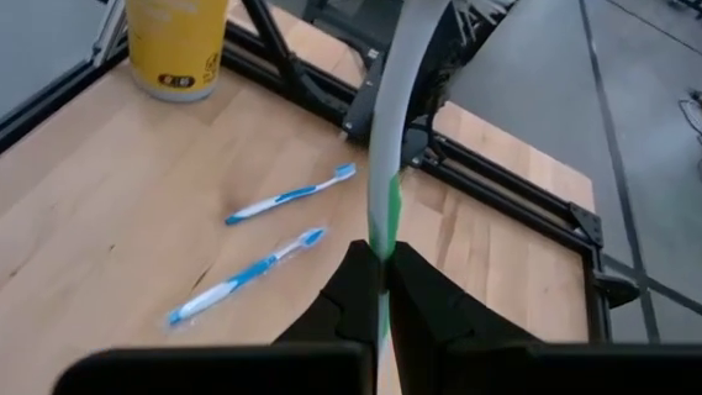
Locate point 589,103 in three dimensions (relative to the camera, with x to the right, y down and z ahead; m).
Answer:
(1.705, -0.675, 2.848)

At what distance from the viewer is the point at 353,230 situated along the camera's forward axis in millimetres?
495

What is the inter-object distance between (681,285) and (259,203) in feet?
8.191

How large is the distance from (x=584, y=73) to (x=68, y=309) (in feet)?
11.743

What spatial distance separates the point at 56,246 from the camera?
36.4cm

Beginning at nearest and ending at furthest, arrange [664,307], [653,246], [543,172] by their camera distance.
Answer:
1. [543,172]
2. [664,307]
3. [653,246]

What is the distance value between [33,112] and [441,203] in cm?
50.5

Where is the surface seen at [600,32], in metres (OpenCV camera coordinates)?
(2.331, -1.538, 3.704)

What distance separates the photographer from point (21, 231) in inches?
14.17

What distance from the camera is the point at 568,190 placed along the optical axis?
69.4 centimetres

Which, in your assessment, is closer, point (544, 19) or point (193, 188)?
point (193, 188)

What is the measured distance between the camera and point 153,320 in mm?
362

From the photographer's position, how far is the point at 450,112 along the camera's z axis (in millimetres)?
694

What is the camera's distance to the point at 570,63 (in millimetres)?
3095

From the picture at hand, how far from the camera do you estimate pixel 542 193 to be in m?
0.639

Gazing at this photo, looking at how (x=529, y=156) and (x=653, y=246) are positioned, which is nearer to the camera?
(x=529, y=156)

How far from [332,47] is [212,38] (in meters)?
0.267

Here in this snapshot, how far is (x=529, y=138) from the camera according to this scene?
233.8 cm

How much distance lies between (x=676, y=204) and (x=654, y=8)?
360.6 cm

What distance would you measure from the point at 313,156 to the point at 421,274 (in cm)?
46.1

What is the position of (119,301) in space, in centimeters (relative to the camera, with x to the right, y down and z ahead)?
(-21.1, 9.5, 35.9)

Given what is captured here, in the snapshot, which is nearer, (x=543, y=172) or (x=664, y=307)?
(x=543, y=172)

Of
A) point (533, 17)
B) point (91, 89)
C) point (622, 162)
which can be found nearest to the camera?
point (91, 89)
